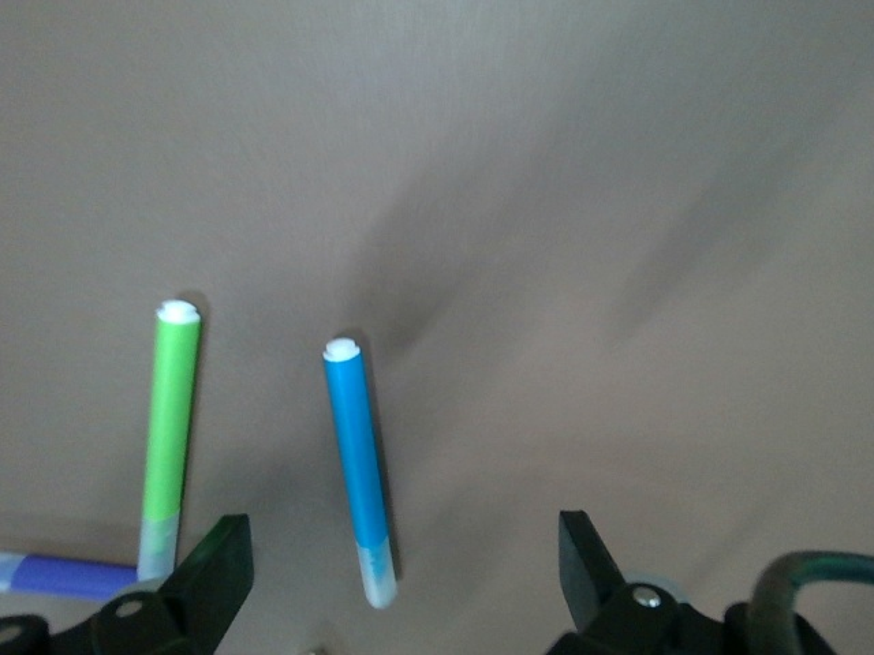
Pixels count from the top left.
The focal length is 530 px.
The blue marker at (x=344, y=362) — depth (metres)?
It's 0.201 m away.
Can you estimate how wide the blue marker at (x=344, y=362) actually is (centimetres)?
My estimate is 1.4 cm.
